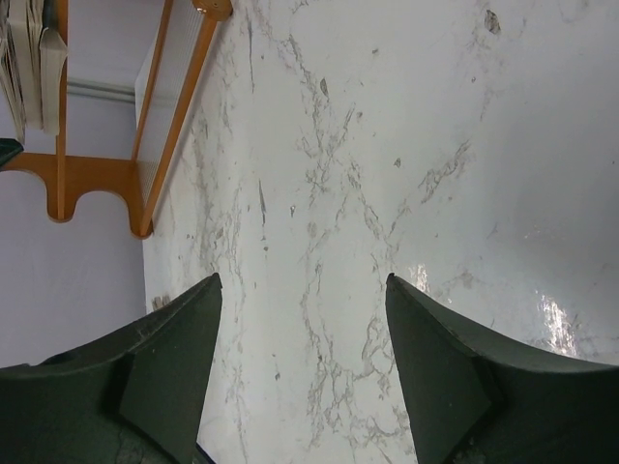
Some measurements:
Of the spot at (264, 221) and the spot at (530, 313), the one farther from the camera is the spot at (264, 221).
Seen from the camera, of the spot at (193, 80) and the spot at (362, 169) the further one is the spot at (193, 80).
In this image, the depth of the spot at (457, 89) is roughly 19 cm.
